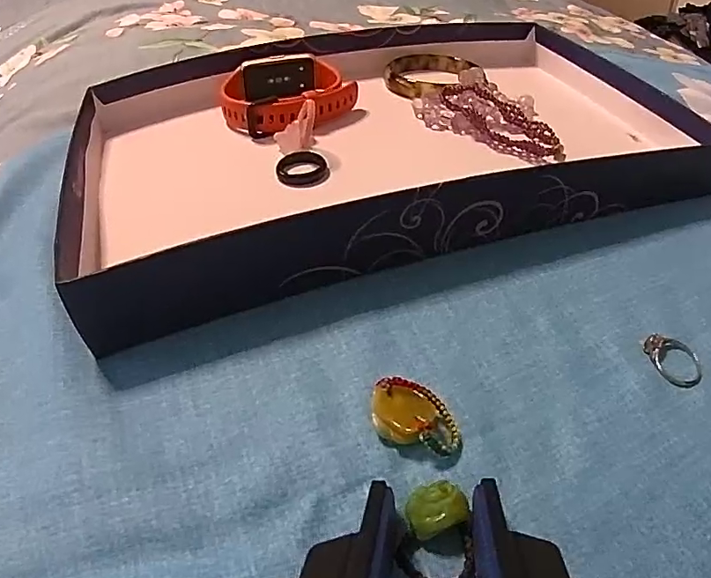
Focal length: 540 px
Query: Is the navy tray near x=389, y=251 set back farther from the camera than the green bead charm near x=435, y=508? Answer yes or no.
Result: yes
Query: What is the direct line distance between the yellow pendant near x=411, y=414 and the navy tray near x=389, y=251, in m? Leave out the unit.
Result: 0.066
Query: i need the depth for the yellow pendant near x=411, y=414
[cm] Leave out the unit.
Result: 13.6
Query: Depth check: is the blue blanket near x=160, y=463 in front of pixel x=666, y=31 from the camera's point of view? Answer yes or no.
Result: yes
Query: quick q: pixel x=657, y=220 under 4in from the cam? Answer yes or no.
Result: no
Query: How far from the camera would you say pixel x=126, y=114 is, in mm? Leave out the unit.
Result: 283
